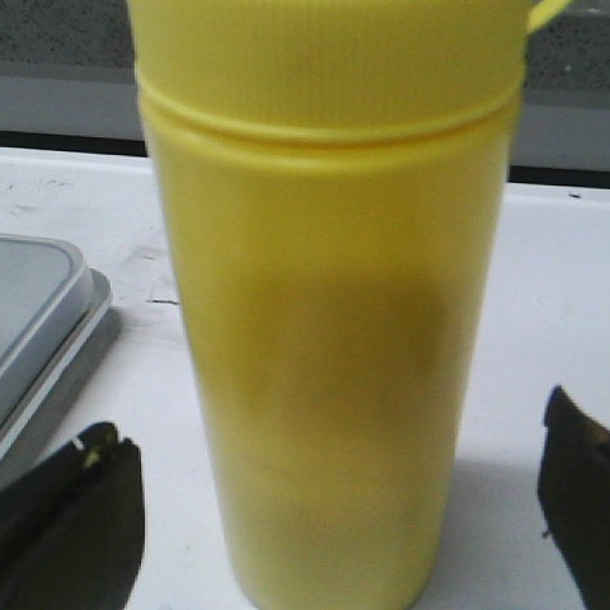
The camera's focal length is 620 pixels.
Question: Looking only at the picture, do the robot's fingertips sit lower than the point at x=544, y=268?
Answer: yes

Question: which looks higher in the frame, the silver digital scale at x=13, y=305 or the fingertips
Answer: the silver digital scale at x=13, y=305

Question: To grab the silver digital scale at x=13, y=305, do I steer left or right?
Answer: left

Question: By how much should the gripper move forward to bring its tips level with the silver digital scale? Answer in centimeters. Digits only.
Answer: 11.0

